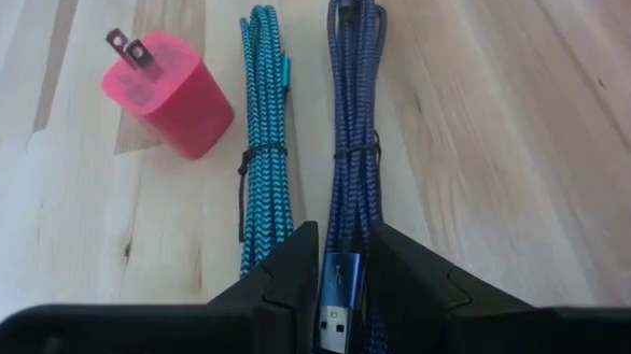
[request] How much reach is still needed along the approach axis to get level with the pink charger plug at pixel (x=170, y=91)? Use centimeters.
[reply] 3.2 centimeters
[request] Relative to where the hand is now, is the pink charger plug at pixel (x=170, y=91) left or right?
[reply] Left
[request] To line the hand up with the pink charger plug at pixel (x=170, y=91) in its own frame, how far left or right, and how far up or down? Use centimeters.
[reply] Left by 6.1 centimeters, up by 3.9 centimeters
